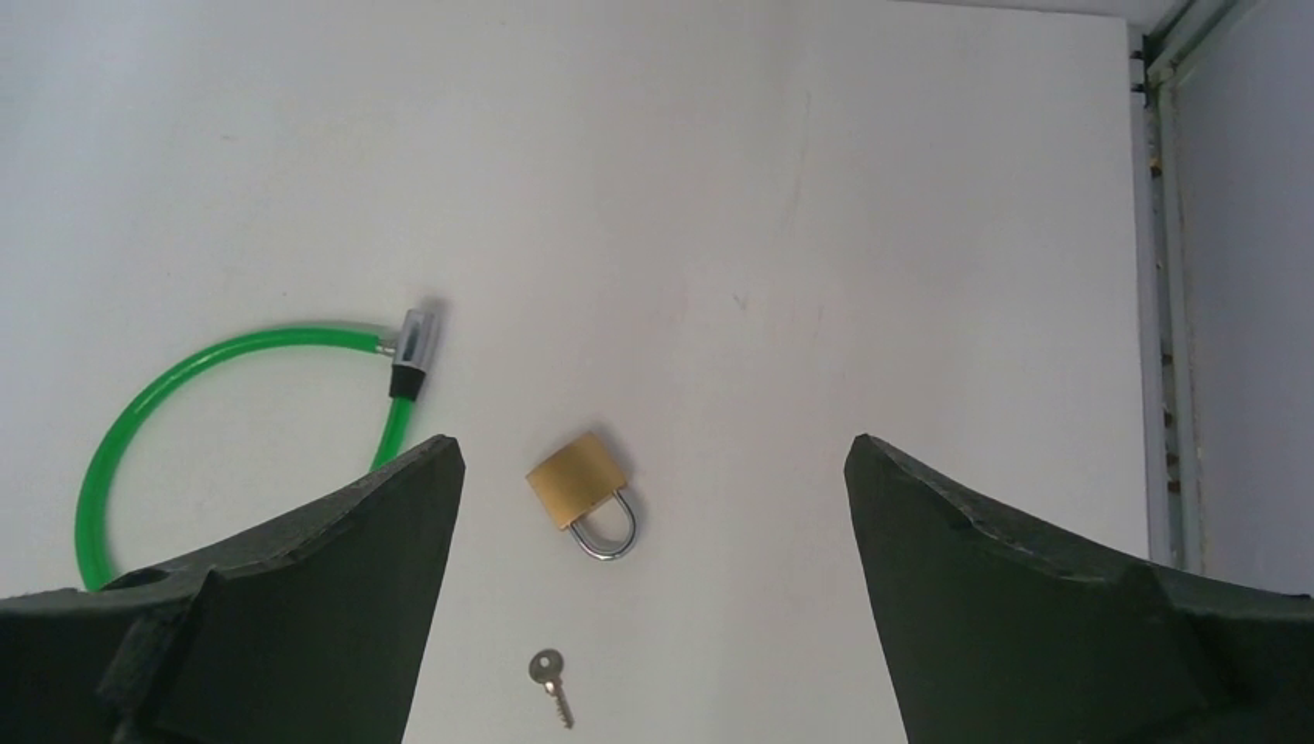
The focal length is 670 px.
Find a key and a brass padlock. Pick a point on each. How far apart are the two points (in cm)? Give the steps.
Key: at (544, 665), depth ≈ 38.1 cm
Brass padlock: at (577, 479), depth ≈ 39.4 cm
Offset across the image ≈ 10.6 cm
Depth offset = 39.4 - 38.1 = 1.3 cm
Straight-line distance = √(offset across the image² + depth offset²) = √(10.6² + 1.3²) = 10.7 cm
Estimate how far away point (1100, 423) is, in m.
0.402
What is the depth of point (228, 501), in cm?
42.1
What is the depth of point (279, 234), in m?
0.476
